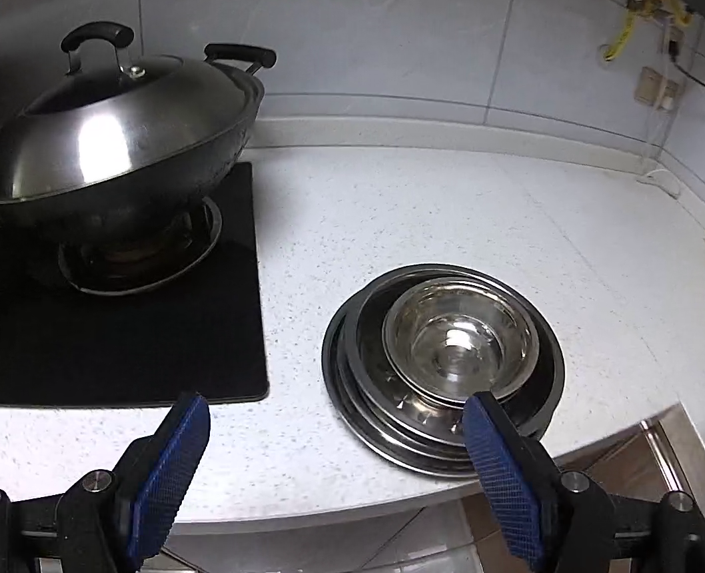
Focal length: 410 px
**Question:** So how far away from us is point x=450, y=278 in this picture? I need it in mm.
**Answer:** ~364 mm

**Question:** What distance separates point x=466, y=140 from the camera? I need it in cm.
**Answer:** ~70.0 cm

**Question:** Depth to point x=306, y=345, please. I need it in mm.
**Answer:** ~355 mm

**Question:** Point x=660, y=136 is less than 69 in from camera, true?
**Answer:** yep

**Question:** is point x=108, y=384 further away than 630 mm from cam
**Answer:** nope

